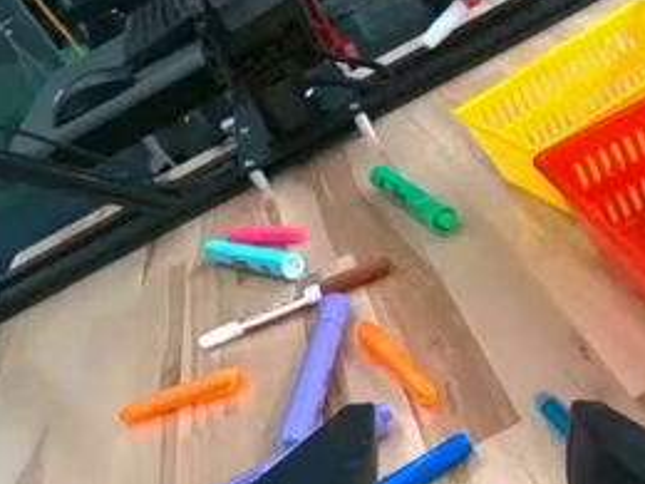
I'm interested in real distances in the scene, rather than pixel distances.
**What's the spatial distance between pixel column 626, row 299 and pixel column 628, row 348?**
About 1.4 in apart.

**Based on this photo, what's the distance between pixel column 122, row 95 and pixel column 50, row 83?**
Roughly 9.7 in in a straight line.

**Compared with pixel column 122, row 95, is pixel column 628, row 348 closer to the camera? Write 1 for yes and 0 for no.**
1

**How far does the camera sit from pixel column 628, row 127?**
Roughly 15.7 in.

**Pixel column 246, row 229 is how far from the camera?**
Looks like 25.6 in.

